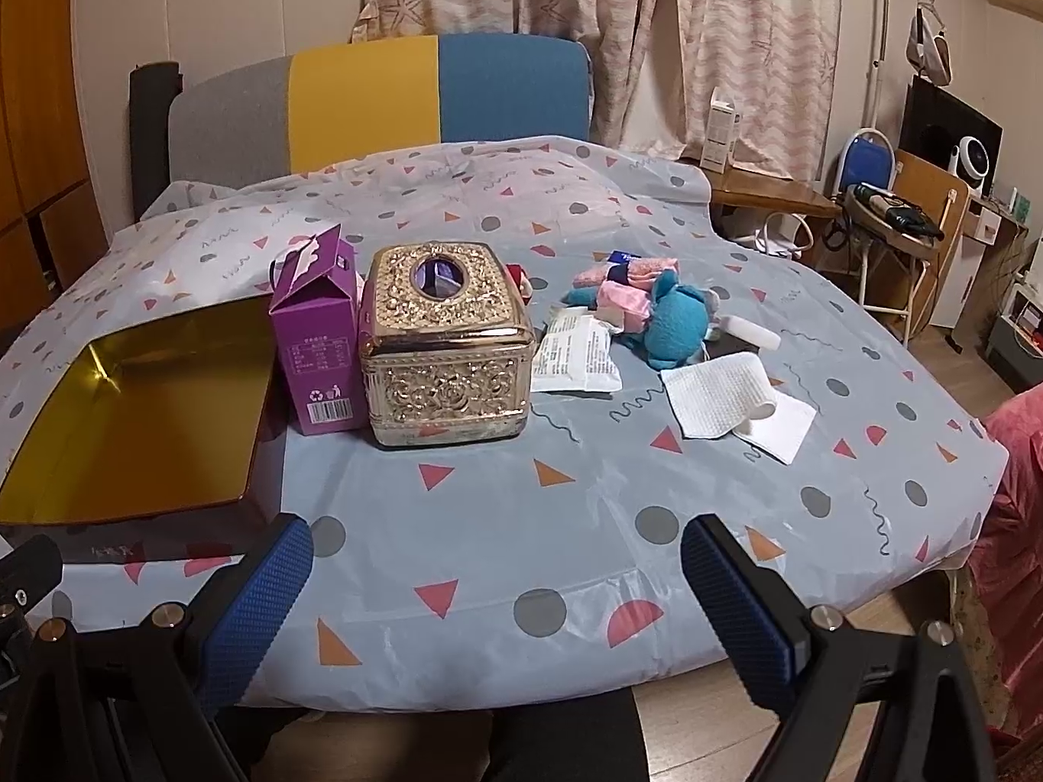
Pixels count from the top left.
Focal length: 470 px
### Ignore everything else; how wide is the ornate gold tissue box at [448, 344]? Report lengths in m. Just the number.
0.119

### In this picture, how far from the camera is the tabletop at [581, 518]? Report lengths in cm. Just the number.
30.7

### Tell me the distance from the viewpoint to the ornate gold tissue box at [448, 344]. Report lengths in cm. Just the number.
30.9

